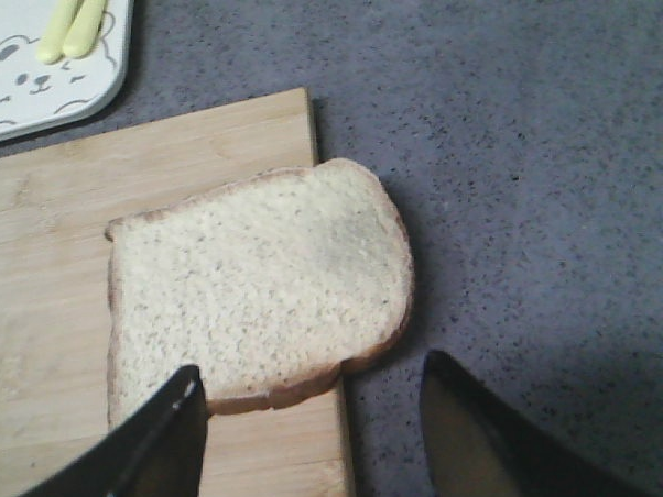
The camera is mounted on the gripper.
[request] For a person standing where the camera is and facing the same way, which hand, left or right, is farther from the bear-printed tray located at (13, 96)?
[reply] Right.
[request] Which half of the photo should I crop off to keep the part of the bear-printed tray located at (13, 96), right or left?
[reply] Right.
